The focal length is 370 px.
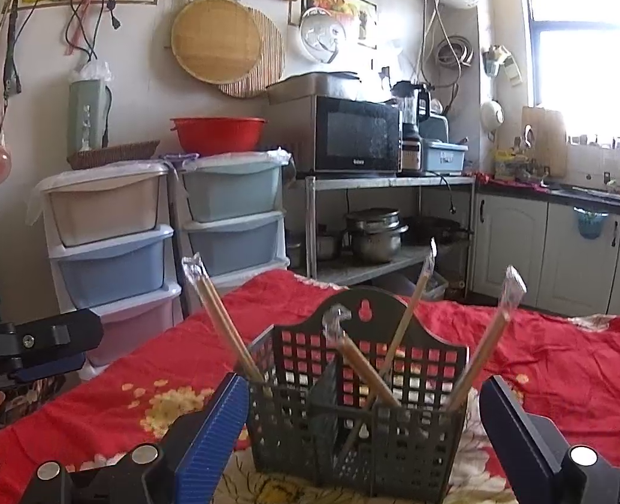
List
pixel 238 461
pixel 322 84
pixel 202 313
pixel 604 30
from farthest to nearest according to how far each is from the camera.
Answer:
1. pixel 604 30
2. pixel 322 84
3. pixel 202 313
4. pixel 238 461

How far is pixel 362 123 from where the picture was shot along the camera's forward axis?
4.075 ft

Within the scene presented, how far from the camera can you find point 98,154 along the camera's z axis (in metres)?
0.808

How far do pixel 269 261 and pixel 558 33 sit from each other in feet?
8.123

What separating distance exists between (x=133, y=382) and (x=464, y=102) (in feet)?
7.610

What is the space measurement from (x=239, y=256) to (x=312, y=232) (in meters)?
0.244

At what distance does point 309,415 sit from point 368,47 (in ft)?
6.268

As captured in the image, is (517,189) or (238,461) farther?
(517,189)

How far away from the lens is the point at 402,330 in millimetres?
271

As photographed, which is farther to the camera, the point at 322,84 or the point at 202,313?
the point at 322,84

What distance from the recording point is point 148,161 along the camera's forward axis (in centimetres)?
86.3

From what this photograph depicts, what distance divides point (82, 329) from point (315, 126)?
3.583 feet

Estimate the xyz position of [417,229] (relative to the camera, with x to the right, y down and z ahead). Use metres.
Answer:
(0.559, -0.125, 1.878)

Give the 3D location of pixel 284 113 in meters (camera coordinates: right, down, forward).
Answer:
(-0.100, -0.492, 1.248)

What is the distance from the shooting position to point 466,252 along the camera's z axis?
1.952 metres

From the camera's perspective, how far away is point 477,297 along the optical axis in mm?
1967

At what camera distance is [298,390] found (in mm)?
254

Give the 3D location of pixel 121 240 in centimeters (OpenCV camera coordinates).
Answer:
(-47.7, -3.8, 84.1)

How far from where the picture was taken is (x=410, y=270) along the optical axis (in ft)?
5.711

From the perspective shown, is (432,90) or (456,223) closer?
(456,223)

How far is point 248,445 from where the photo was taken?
32.6 centimetres

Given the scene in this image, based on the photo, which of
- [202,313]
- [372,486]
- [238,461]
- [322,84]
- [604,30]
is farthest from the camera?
[604,30]

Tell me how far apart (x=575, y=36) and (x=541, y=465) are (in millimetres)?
2836
